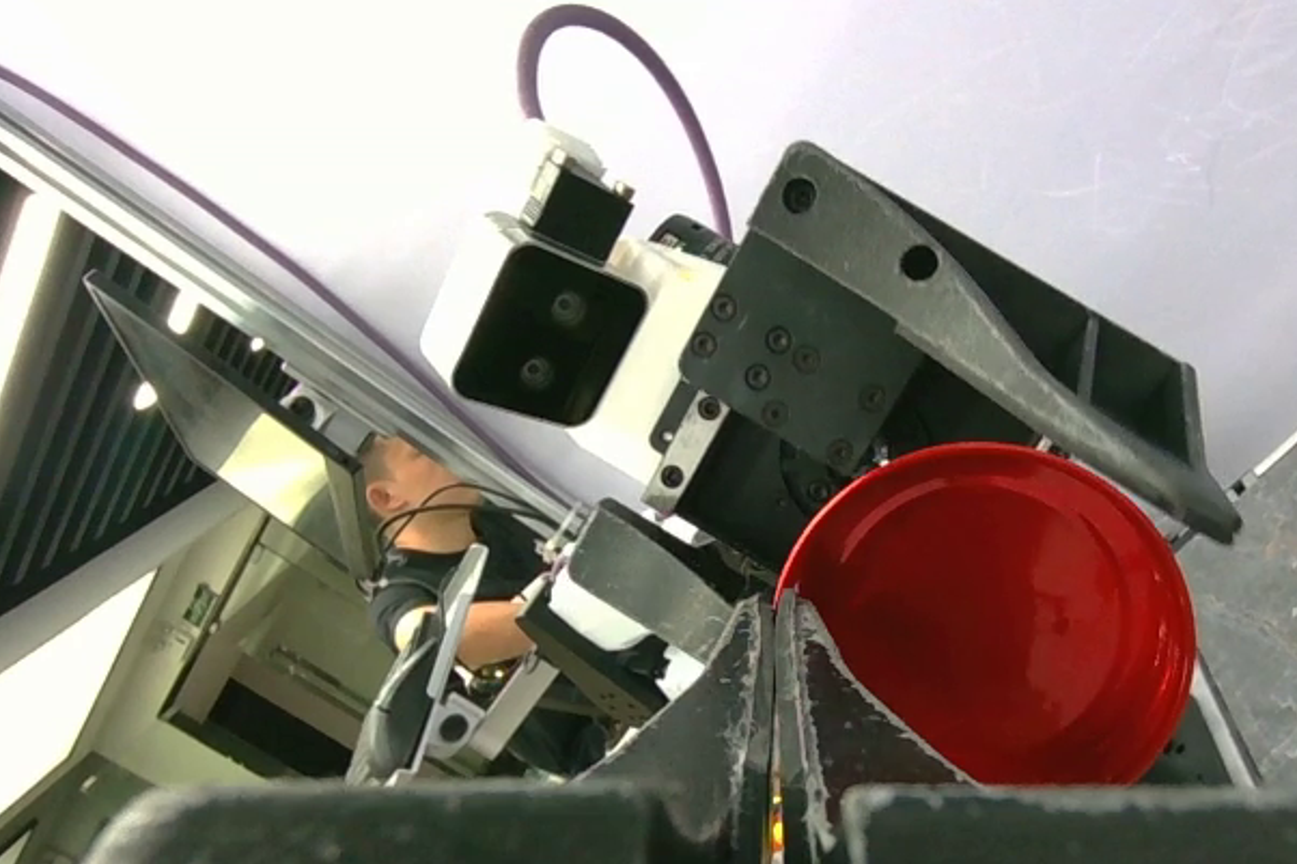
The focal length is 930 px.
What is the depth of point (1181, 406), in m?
0.187
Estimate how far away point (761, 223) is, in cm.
20.4
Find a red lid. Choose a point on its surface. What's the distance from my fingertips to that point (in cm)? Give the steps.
Where the fingertips would meet: at (778, 618), depth: about 15.0 cm
Red lid: at (979, 565), depth: about 15.0 cm
Forward = object depth - fingertip depth = 15.0 - 15.0 = 0.0 cm
Right of the fingertips: about 3.2 cm
Down from the fingertips: about -0.8 cm
Distance = sqrt(forward^2 + right^2 + down^2) = sqrt(0.0^2 + 3.2^2 + (-0.8)^2) = 3.3 cm
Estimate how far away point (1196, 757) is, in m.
0.502
